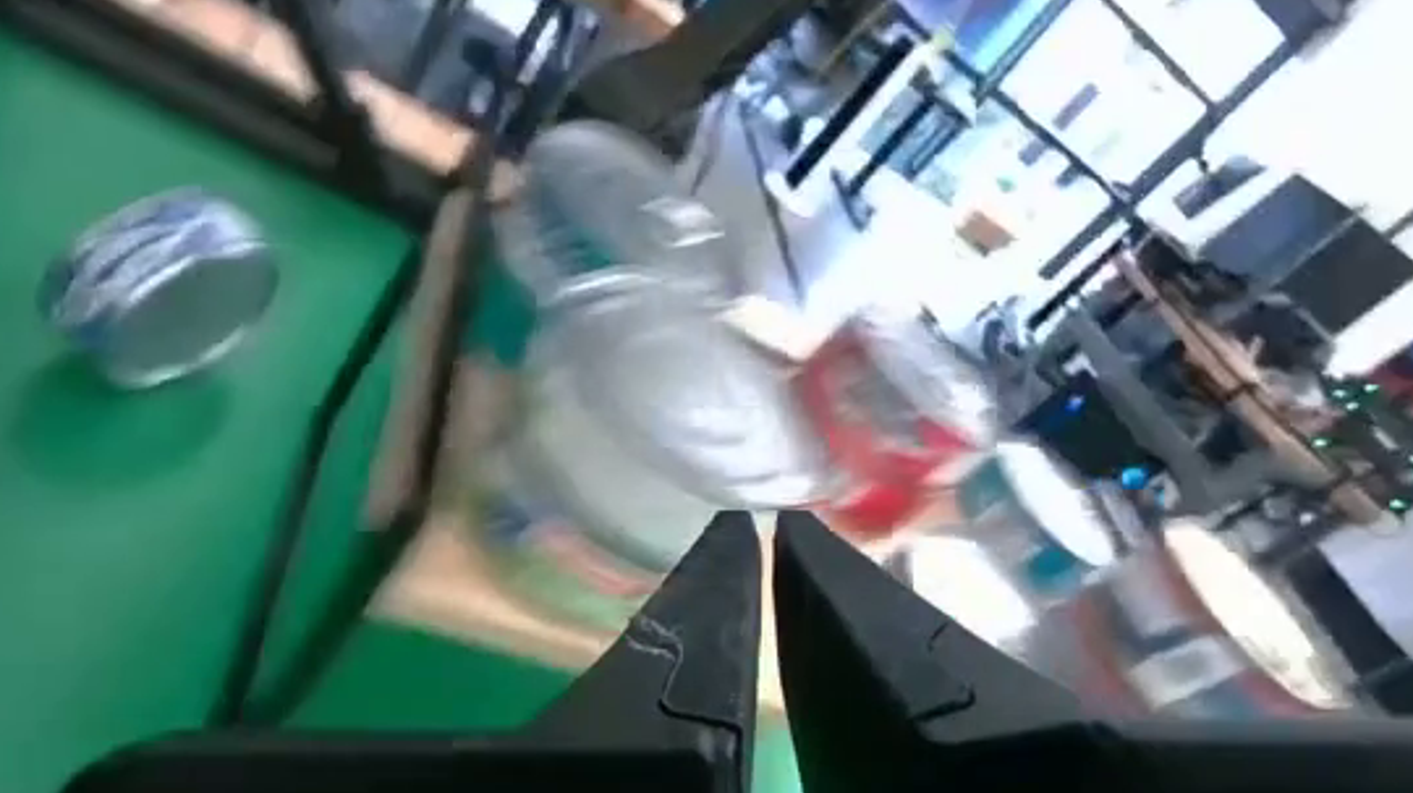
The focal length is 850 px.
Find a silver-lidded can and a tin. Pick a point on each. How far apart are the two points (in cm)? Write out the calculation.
Silver-lidded can: pixel (160, 283), depth ≈ 34.0 cm
Tin: pixel (898, 404), depth ≈ 33.3 cm
Difference across the image ≈ 29.9 cm
Depth difference = 34.0 - 33.3 = 0.7 cm
Total distance = sqrt(difference across the image^2 + depth difference^2) = sqrt(29.9^2 + 0.7^2) = 29.9 cm
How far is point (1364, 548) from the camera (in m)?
3.315
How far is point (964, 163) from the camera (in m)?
4.169
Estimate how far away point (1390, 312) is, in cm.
320.6
